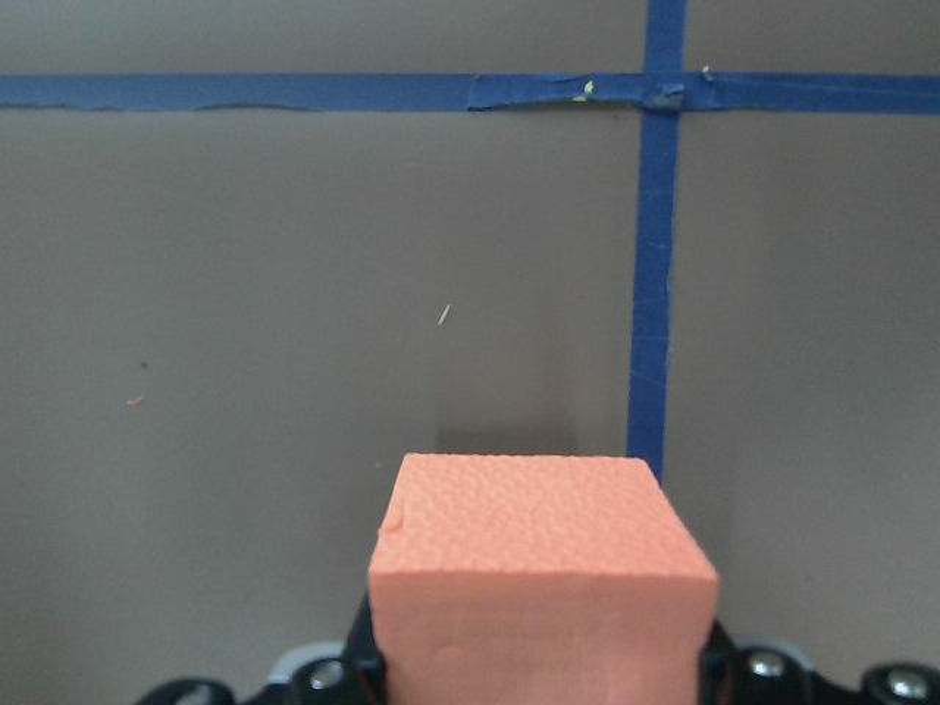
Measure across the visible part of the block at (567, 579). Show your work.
Real span: about 6.2 cm
Opposite edges: (369, 579), (717, 579)
Span in the image = 717 - 369 = 348 px
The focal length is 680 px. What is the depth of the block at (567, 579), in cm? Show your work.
Depth = focal length * real span / span in the image = 680 * 6.2 / 348 = 12.1 cm
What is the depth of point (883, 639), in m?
0.184
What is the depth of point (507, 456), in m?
0.183
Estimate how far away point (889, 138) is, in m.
0.174
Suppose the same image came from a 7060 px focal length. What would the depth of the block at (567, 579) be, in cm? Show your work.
Depth = focal length * real span / span in the image = 7060 * 6.2 / 348 = 125.8 cm
